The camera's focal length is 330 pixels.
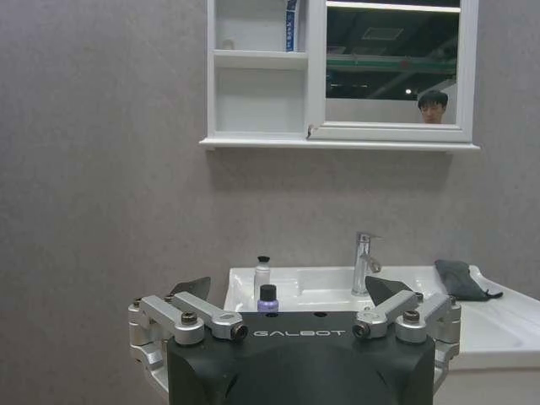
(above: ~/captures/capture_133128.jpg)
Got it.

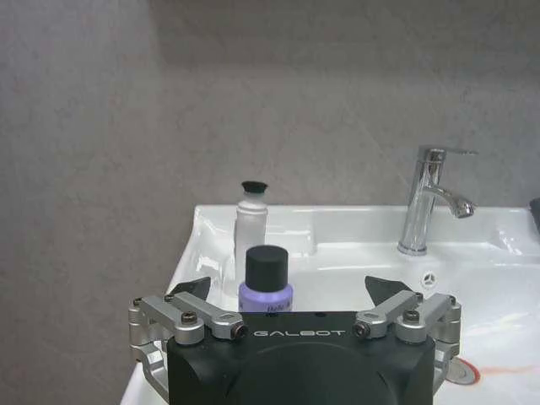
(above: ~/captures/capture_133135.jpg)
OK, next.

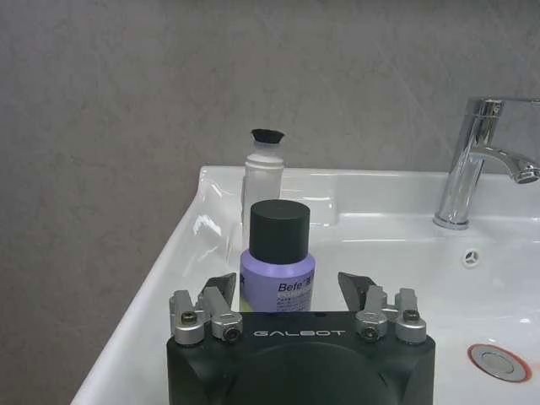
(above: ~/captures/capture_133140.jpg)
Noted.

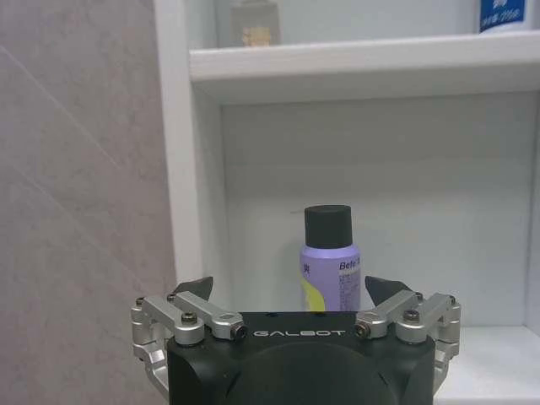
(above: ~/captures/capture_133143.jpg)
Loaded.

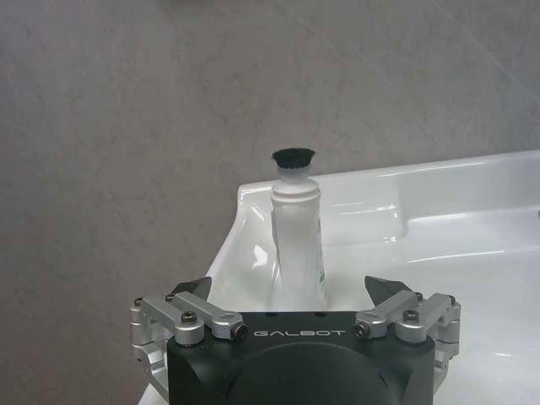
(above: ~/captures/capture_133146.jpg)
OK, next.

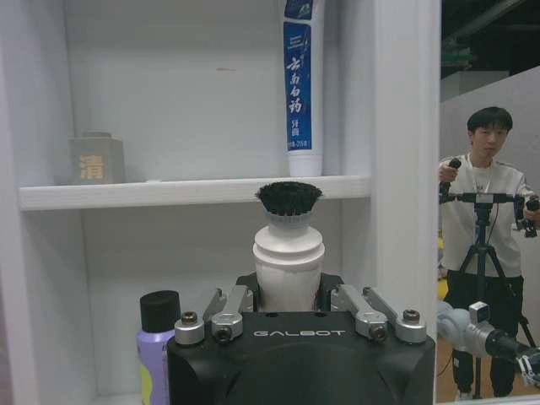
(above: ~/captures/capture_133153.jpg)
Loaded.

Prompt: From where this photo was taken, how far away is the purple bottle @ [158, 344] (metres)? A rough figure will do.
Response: 0.26m

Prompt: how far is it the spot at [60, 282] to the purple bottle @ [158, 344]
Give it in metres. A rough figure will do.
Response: 0.10m

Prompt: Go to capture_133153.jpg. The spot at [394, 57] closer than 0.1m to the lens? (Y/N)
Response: N

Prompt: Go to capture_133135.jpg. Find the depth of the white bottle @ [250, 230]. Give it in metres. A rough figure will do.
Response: 0.40m

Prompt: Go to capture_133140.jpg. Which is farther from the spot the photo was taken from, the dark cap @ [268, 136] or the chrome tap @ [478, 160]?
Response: the chrome tap

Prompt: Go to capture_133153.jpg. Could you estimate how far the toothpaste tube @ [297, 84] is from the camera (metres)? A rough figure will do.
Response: 0.29m

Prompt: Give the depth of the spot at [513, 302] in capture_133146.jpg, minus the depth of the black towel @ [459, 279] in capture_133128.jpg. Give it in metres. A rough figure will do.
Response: -0.64m

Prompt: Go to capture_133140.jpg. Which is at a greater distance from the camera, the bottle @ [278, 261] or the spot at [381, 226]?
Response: the spot at [381, 226]

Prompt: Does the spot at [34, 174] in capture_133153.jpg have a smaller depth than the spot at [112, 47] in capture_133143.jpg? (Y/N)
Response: Y

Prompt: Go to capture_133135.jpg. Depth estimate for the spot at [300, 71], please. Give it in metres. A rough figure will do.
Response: 0.56m

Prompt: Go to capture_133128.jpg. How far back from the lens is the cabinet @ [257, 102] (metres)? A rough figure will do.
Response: 0.99m

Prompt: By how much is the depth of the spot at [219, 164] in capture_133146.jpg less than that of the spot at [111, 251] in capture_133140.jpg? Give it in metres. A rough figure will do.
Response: 0.11m

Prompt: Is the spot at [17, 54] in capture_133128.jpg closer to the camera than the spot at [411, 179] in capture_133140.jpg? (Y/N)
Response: N

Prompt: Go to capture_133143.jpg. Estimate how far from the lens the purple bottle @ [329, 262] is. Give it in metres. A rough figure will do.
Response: 0.22m

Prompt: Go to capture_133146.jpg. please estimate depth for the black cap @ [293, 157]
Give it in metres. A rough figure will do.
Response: 0.24m

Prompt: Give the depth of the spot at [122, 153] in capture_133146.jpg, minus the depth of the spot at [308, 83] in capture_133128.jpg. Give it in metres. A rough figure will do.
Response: -0.42m

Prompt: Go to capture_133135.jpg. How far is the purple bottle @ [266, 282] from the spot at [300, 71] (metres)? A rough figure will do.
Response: 0.43m

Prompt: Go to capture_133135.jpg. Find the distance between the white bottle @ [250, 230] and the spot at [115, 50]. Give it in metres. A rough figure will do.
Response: 0.38m

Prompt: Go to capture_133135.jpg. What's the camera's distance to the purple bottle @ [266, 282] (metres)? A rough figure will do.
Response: 0.25m

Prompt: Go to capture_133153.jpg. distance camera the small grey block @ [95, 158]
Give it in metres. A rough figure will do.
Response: 0.27m

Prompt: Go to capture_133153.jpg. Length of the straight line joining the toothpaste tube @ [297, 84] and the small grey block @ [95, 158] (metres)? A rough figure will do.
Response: 0.18m

